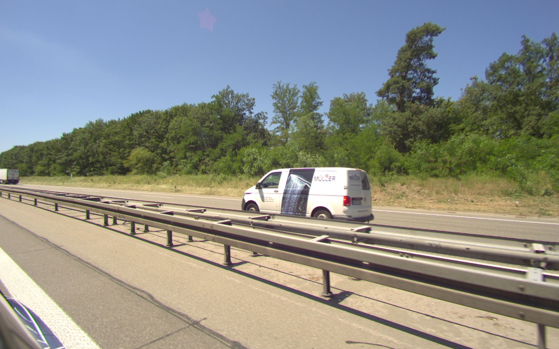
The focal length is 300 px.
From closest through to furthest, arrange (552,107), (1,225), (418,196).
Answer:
(418,196), (1,225), (552,107)

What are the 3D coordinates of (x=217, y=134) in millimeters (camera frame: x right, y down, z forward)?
(-12327, -7634, 59504)

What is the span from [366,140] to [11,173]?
291 ft

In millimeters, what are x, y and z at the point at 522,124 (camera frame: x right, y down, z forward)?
(25516, -5162, 32267)

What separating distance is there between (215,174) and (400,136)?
2757 cm

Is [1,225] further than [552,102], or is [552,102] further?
[552,102]

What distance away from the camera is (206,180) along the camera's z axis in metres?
42.1

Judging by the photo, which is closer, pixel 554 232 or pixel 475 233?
pixel 475 233

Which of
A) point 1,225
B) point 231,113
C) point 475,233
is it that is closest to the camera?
point 475,233

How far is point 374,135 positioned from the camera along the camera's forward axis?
3858 cm

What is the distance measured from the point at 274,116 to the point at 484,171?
33.2 m

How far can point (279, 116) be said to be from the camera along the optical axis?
168ft

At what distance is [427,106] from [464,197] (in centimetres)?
2725

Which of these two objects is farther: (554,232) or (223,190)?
(223,190)

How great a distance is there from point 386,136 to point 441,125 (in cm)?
625

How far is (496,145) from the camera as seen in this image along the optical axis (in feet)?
81.9

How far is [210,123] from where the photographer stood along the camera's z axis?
61.2m

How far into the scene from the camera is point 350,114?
138ft

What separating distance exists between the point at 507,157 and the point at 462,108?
13.7 meters

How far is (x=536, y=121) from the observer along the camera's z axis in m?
30.1

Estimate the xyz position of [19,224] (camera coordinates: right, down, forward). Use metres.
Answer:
(-7.94, 1.49, 9.08)

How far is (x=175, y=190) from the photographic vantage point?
4156 centimetres

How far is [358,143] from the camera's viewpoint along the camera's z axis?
112 feet
